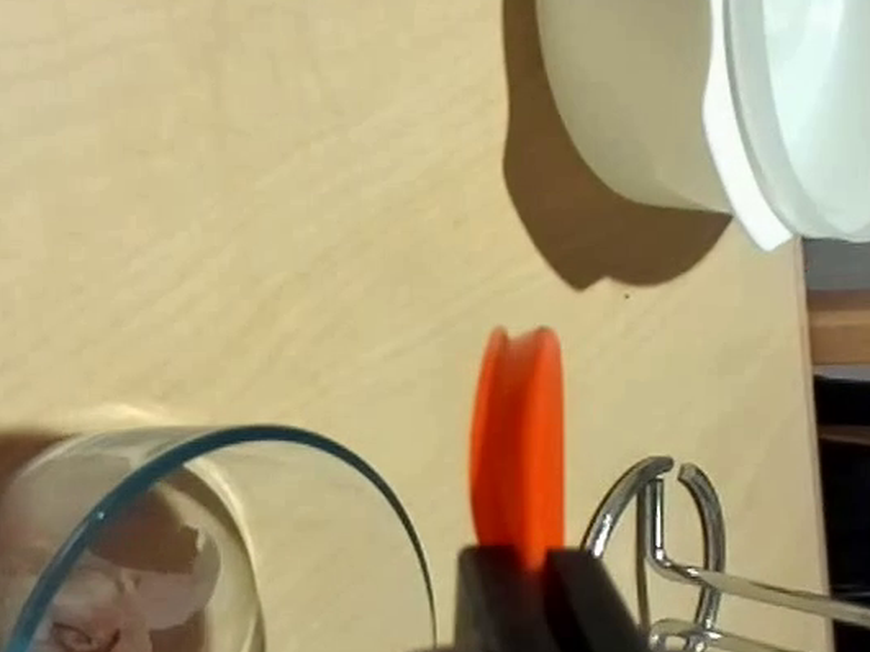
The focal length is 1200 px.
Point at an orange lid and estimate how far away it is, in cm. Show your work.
Position in the image: (520, 421)
Edges: (471, 449), (562, 449)
Size in pixels = 562 - 471 = 91 px
Real size ≈ 1.3 cm
Distance = focal length · real size / size in pixels = 1200 · 1.3 / 91 = 17.1 cm
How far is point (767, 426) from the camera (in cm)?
67.2
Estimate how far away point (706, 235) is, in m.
0.588
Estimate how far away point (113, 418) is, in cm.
36.0
